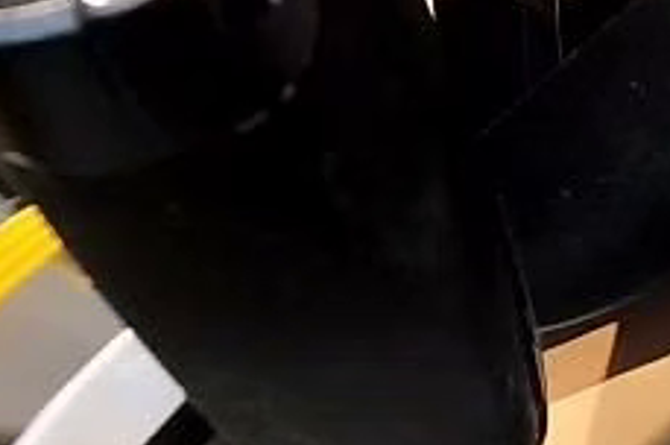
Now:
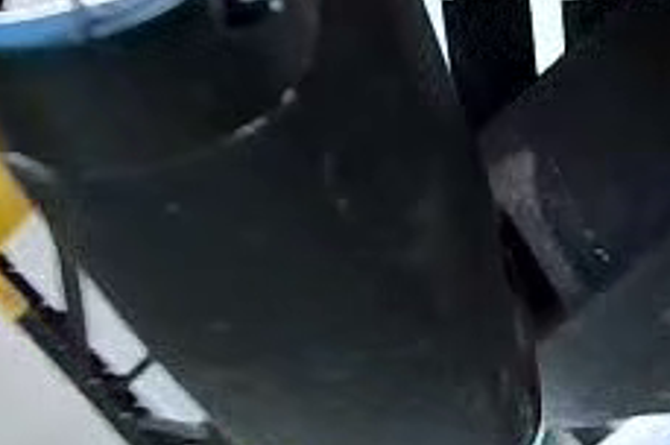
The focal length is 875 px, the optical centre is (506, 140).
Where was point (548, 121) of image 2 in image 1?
moved
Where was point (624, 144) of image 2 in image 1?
moved
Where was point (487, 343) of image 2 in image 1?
on the gripper
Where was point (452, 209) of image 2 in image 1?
on the gripper
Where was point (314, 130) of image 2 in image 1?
on the gripper
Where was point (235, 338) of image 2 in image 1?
on the gripper
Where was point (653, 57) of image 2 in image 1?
moved
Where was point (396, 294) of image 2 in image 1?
on the gripper
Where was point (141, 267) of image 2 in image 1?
on the gripper
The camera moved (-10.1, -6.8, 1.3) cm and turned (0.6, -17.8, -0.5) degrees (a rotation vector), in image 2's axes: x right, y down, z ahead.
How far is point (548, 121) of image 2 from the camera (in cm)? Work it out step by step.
Match in image 1: it moved, so can't triangulate
Depth ≈ 9.9 cm
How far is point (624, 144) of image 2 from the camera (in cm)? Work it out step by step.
Match in image 1: it moved, so can't triangulate
Depth ≈ 9.4 cm
